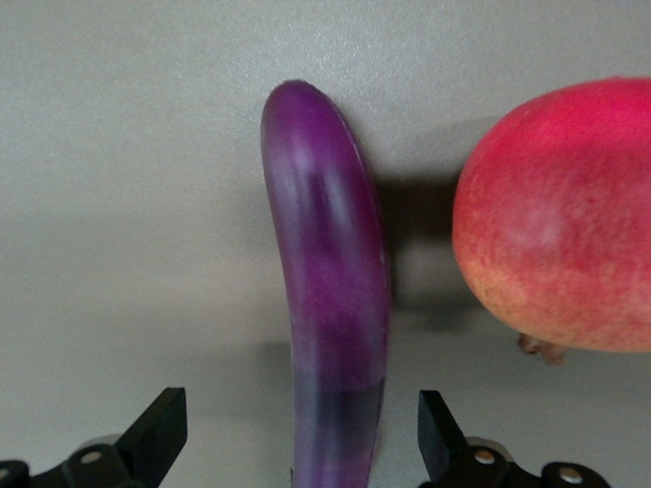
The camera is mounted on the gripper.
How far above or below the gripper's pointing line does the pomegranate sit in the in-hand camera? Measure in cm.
Up by 7.6 centimetres
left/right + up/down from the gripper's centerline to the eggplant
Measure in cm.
Right by 1.2 centimetres, then up by 4.4 centimetres
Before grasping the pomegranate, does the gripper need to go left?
No
